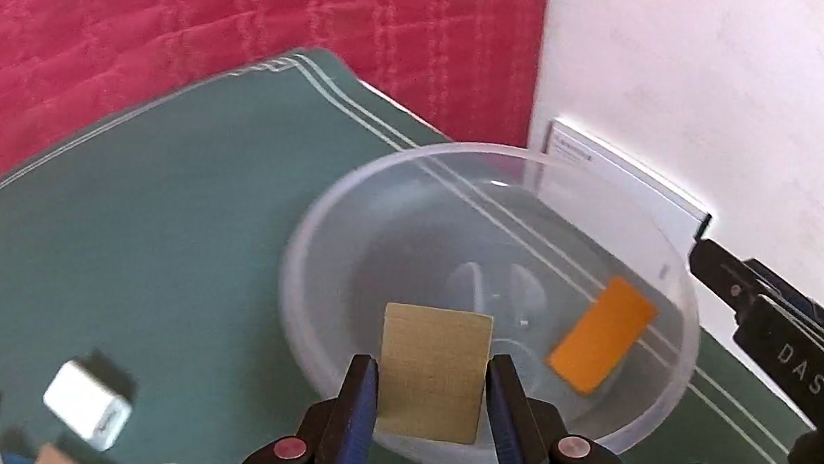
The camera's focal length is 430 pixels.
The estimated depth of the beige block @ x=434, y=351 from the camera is 4.5 inches.
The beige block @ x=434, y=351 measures 1.1 inches across.
